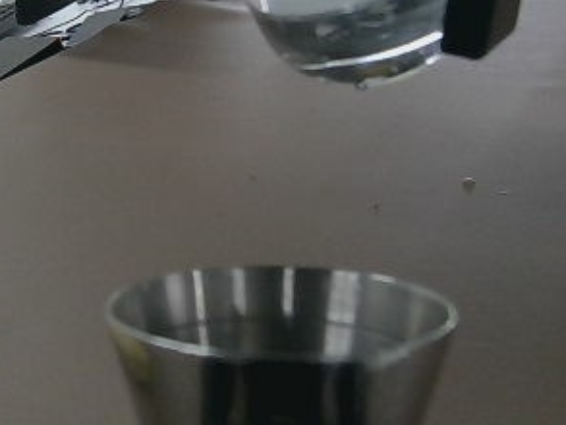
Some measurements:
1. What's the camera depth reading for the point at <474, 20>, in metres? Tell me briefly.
Somewhere near 0.147 m.
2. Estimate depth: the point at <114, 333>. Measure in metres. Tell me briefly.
Roughly 0.115 m from the viewpoint.
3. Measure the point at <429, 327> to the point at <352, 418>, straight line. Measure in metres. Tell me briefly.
Roughly 0.025 m in a straight line.
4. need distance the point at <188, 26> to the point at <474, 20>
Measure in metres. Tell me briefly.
approx 0.876 m
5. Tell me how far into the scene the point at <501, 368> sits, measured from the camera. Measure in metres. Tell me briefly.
Around 0.431 m.
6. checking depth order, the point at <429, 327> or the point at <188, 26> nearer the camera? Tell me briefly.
The point at <429, 327>, I think.
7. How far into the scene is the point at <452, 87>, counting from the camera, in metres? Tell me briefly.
About 0.761 m.
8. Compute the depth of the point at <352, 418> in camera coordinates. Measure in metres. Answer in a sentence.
It's 0.108 m away.
